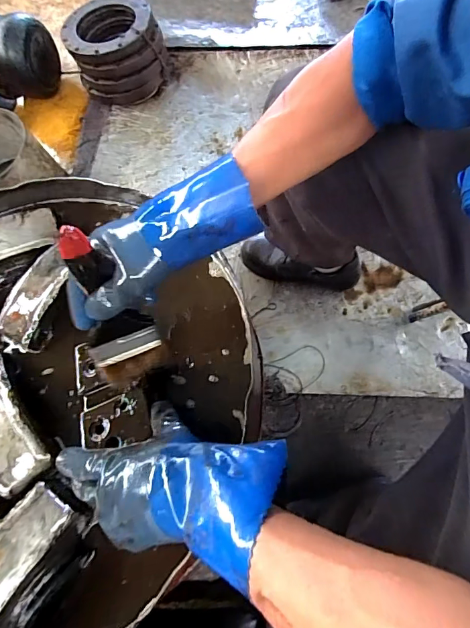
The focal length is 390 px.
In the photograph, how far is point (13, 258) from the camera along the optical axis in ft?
1.853

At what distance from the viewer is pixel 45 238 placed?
0.566 metres

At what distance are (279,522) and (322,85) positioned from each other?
37.3cm

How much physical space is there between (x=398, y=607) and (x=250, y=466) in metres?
0.140

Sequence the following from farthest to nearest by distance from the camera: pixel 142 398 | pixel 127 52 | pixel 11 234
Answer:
pixel 127 52, pixel 11 234, pixel 142 398

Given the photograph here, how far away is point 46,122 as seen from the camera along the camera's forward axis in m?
1.142

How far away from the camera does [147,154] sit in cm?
102.4

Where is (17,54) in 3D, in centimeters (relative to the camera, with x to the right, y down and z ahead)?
(-57.7, -69.9, 99.6)

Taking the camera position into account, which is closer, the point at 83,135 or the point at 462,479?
the point at 462,479

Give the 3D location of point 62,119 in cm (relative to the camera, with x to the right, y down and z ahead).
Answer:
(-50.7, -58.9, 112.8)

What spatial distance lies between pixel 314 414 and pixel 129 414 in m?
0.443

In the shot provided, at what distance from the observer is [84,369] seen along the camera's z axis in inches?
19.76

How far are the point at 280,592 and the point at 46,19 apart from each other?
5.645 feet

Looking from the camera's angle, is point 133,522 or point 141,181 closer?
point 133,522

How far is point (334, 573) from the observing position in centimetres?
28.9

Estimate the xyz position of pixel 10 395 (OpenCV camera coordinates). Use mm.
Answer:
(-252, 84, 502)

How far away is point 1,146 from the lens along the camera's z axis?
103.6 centimetres

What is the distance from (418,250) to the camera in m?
0.454

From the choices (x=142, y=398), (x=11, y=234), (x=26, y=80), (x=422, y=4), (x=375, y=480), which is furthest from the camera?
(x=26, y=80)

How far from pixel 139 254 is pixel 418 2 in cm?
30.9

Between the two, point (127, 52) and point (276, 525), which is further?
point (127, 52)

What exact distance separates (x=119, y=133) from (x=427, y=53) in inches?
38.13

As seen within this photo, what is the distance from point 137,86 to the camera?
1.037 m
